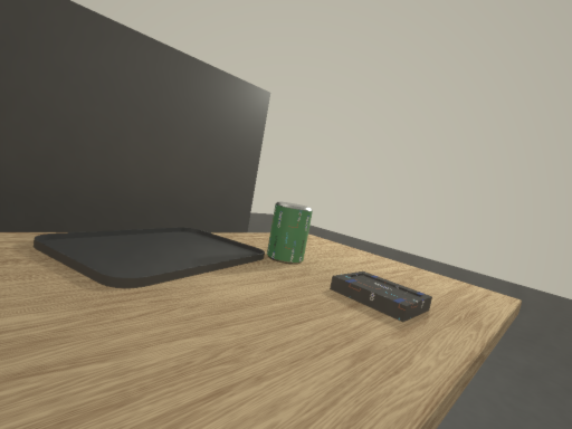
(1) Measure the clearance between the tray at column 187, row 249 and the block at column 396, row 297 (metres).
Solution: 0.151 metres
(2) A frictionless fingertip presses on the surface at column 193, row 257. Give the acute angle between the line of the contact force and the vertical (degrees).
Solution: 0 degrees
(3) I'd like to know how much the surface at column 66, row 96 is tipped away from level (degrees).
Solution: 90 degrees
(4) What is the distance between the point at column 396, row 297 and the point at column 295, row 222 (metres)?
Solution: 0.225 metres
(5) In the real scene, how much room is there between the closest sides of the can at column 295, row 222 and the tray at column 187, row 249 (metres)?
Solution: 0.007 metres
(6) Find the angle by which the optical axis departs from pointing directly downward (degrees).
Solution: 84 degrees
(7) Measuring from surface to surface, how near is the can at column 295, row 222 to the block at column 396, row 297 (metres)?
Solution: 0.113 metres
